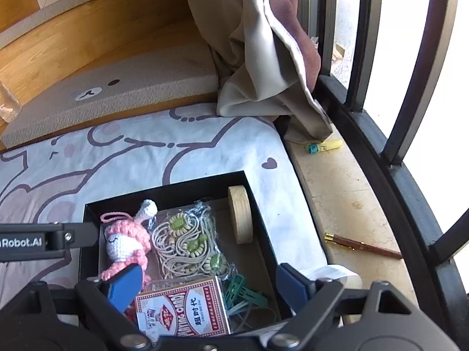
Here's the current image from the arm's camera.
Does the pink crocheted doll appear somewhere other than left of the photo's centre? No
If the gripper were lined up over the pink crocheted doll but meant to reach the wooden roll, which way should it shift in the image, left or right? Right
